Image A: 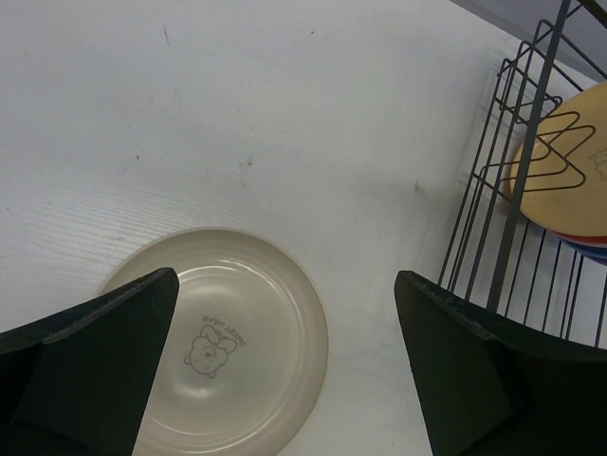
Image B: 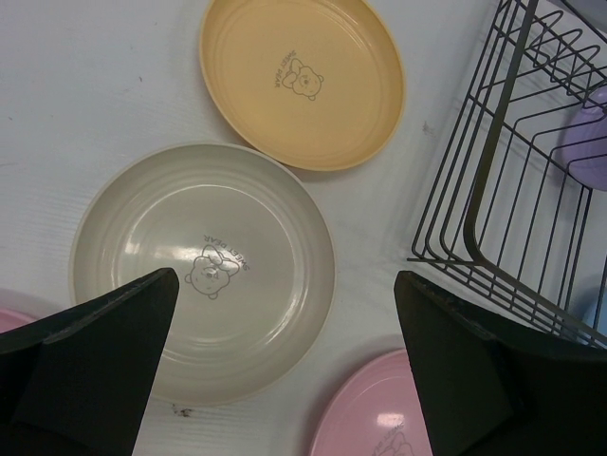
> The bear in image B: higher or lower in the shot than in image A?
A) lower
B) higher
B
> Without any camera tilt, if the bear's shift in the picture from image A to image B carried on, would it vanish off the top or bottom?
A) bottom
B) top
B
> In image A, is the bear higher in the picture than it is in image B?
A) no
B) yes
A
